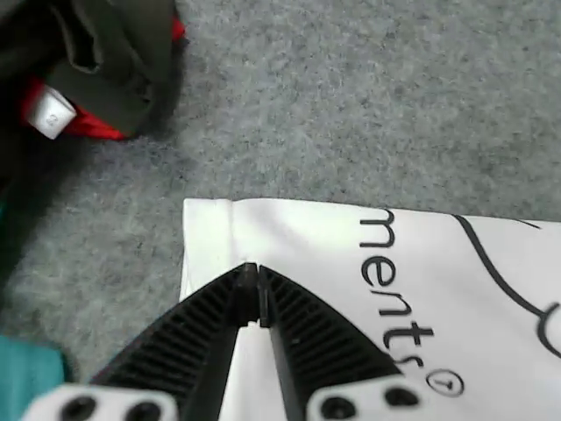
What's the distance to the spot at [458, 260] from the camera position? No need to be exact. 6 in
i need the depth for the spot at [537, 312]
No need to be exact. 6 in
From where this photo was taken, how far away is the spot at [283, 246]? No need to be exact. 6 in
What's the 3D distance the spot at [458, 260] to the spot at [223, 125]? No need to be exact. 4 in
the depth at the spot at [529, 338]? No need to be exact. 6 in
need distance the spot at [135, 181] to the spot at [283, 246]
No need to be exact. 3 in
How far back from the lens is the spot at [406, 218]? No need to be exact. 7 in
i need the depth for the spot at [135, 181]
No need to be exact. 7 in
